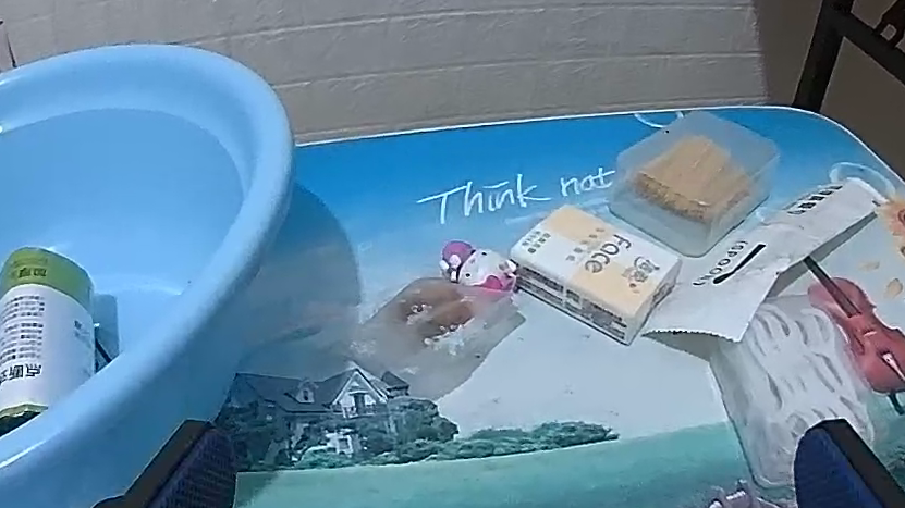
Question: Which way, right or left in the camera's view, would the white packet at <765, 258> move if kicked on the side turned away from the tissue pack?
Answer: left

Question: Going straight to the tissue pack from the green-capped bottle at <37, 344>, does the wrist move toward the image's right or left side?
Answer: right

Question: To drag a cursor across this photo from the white packet at <765, 258> to the green-capped bottle at <37, 344>, which way would you move the mouse, left or right?
Answer: left

